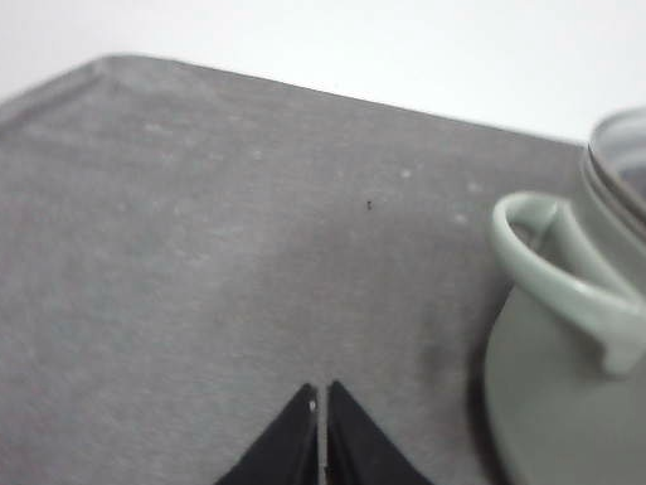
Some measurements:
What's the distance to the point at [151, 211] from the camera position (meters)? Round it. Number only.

0.42

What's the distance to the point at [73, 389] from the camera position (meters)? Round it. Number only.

0.27

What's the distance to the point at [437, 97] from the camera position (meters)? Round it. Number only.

0.71

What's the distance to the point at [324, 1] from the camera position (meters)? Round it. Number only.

0.68

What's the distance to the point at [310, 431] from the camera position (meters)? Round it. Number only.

0.10

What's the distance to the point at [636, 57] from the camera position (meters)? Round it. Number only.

0.65

